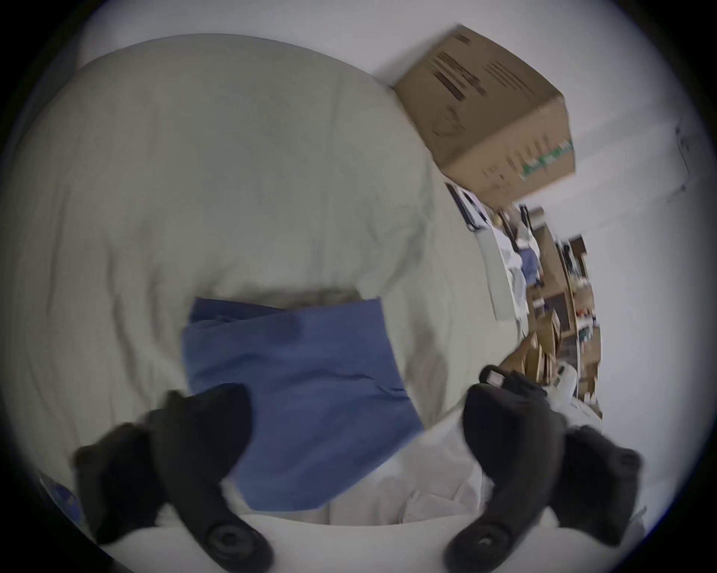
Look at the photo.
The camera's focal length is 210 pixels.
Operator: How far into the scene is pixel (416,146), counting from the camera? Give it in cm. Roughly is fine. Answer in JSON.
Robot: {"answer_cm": 54}
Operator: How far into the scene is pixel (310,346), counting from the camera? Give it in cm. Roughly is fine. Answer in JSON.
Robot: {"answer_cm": 18}
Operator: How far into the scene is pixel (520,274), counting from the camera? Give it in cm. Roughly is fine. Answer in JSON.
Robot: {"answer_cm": 56}
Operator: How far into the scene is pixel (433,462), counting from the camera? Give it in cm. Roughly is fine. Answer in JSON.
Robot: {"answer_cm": 28}
